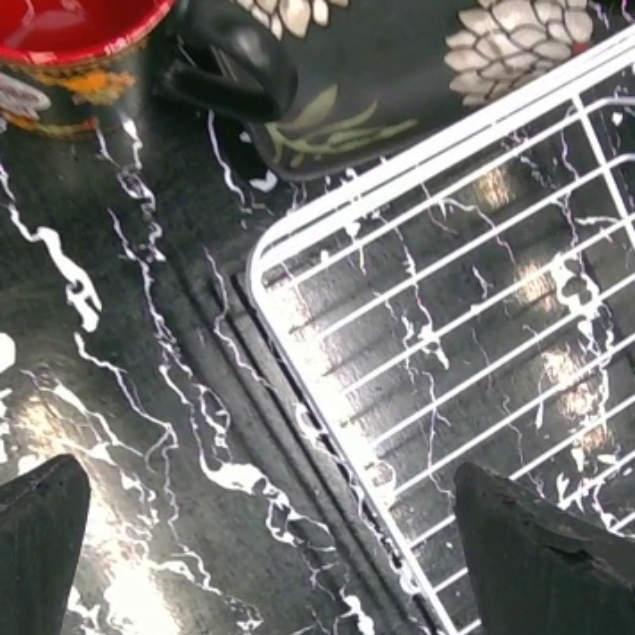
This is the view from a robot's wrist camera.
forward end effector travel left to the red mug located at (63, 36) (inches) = 10
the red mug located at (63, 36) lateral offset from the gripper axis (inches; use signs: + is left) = 4
